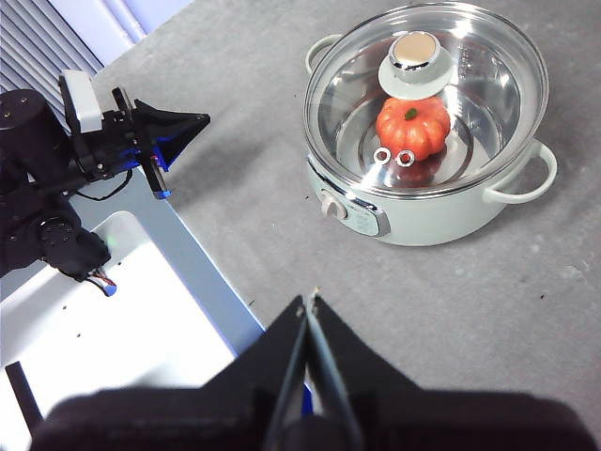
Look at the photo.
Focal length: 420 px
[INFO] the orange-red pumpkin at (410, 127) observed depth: 45 cm
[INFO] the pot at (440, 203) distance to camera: 39 cm
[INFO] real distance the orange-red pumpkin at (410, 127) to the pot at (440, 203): 10 cm
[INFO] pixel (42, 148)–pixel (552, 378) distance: 55 cm
